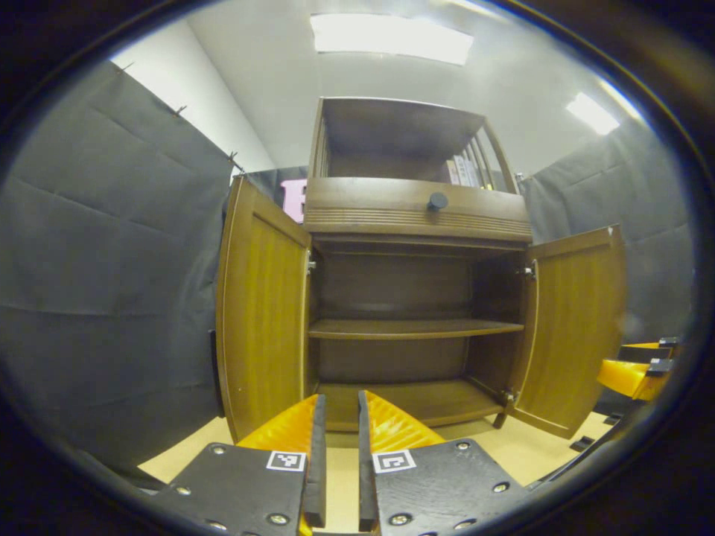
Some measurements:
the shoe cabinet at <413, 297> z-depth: 90.6cm.
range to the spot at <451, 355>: 87.6cm.
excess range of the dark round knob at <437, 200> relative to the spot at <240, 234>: 24.8cm.
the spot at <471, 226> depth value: 56.4cm.
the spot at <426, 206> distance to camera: 57.6cm.
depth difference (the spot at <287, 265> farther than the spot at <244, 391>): 19.9cm.
